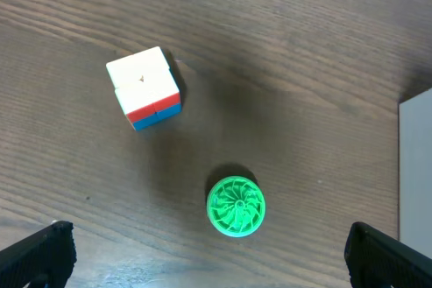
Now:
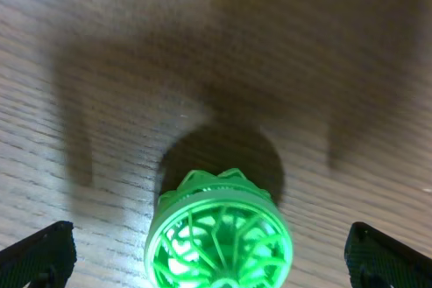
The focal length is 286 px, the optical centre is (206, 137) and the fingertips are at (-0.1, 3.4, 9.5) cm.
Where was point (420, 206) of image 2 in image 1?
[319, 189]
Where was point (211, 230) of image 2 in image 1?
[231, 190]
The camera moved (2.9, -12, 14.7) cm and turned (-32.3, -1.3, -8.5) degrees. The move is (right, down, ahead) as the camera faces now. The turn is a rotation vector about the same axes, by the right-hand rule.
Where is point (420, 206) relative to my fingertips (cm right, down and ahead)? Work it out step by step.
Same point in image 1: (319, 189)
Lens distortion: small
Corrected for the turn = (319, 189) rotated by (32.3, 1.3, 8.5) degrees = (335, 40)
Shift in y = 40 − 206 = -166 px
Pixels from centre = 40 − 137 = -97 px
Depth = (focal length × move down − pixels from centre × move ahead) ÷ shift = (286 × (-12) − (-97) × 14.7) ÷ (-166) = (-3432 − (-1425.9)) ÷ (-166) = -2006.1 ÷ (-166) = 12.1 cm
Right of the camera = (x − centre x) × depth ÷ focal length = (420 − 206) × 12.1 ÷ 286 = 9.1 cm
Down from the camera = (y − centre y) × depth ÷ focal length = (206 − 137) × 12.1 ÷ 286 = 2.9 cm
Offset = (right, down, depth) − fingertips = (9.1, 2.9, 12.1) − (-0.1, 3.4, 9.5) = (9.2, -0.5, 2.6) cm
Between the fingers? no
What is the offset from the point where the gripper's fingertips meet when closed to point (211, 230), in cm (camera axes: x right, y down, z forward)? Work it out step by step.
Same point in image 1: (231, 190)
Lens distortion: small
Corrected for the turn = (231, 190) rotated by (32.3, 1.3, 8.5) degrees = (243, 27)
Shift in y = 27 − 230 = -203 px
Pixels from centre = 27 − 137 = -110 px
Depth = (focal length × move down − pixels from centre × move ahead) ÷ shift = (286 × (-12) − (-110) × 14.7) ÷ (-203) = (-3432 − (-1617)) ÷ (-203) = -1815 ÷ (-203) = 8.9 cm
Right of the camera = (x − centre x) × depth ÷ focal length = (211 − 206) × 8.9 ÷ 286 = 0.2 cm
Down from the camera = (y − centre y) × depth ÷ focal length = (230 − 137) × 8.9 ÷ 286 = 2.9 cm
Offset = (right, down, depth) − fingertips = (0.2, 2.9, 8.9) − (-0.1, 3.4, 9.5) = (0.3, -0.5, -0.6) cm
Between the fingers? yes
